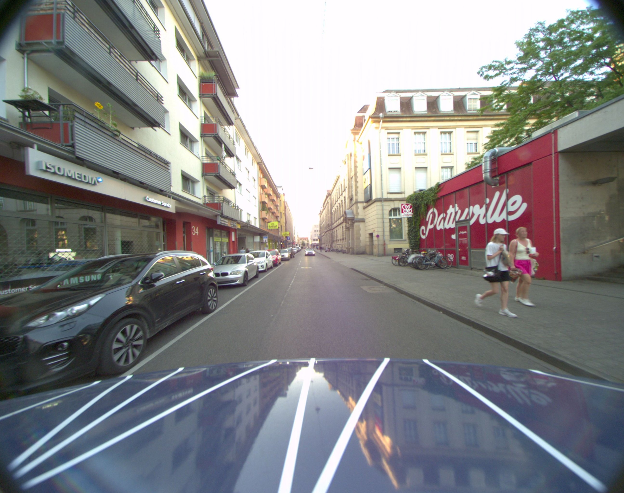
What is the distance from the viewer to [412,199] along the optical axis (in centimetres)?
1624

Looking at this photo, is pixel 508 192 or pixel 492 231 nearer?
pixel 508 192

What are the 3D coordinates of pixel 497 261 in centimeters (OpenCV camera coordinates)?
(372, 24, 442)

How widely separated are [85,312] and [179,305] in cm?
177

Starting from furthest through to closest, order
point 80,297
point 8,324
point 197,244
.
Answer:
point 197,244, point 80,297, point 8,324

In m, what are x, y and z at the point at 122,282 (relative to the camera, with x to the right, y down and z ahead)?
(-3.96, 0.70, 4.54)

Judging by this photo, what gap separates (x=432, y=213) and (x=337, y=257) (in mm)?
16410

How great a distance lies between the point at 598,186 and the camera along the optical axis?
6.92m

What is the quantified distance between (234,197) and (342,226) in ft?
99.7

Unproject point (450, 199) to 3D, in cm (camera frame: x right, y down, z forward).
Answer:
(782, -282, 1245)

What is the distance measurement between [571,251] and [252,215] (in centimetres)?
2903

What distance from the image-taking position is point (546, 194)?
7416 millimetres

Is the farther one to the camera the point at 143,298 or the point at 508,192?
the point at 508,192

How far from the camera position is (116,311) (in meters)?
2.98

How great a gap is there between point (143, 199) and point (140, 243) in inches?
1172

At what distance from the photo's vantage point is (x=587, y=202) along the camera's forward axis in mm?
7056

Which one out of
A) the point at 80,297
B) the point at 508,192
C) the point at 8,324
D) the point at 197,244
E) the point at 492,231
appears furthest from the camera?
the point at 197,244

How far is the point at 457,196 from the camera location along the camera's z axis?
1189 cm

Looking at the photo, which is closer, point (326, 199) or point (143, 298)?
point (143, 298)

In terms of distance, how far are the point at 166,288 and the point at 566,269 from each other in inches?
445

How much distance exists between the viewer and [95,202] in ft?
24.9

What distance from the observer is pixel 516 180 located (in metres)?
8.53

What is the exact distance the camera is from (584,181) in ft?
23.1
